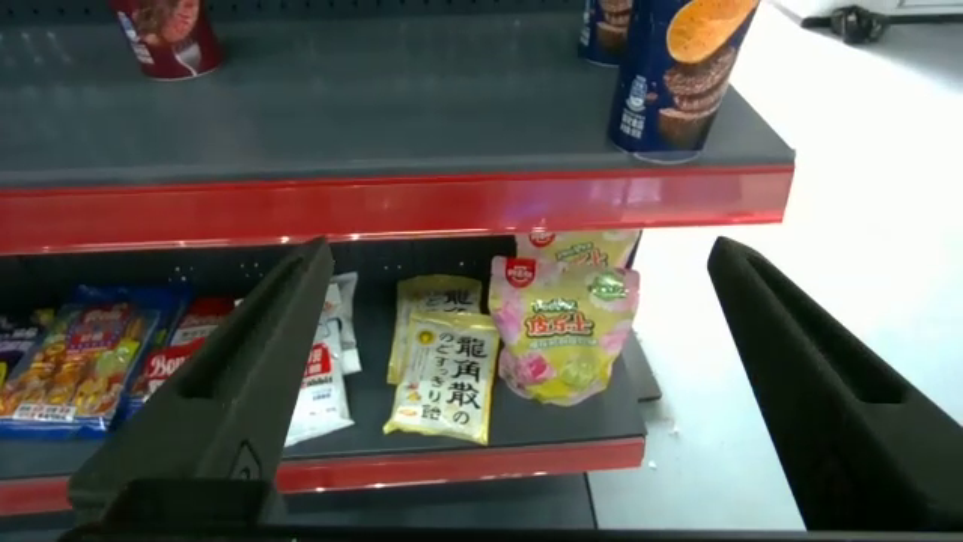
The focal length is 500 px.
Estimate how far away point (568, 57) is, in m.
0.439
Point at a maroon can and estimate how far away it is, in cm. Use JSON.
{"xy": [166, 24], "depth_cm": 37.6}
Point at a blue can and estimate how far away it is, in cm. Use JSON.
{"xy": [686, 35], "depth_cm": 26.2}
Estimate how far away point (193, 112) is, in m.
0.366
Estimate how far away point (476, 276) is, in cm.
82.0
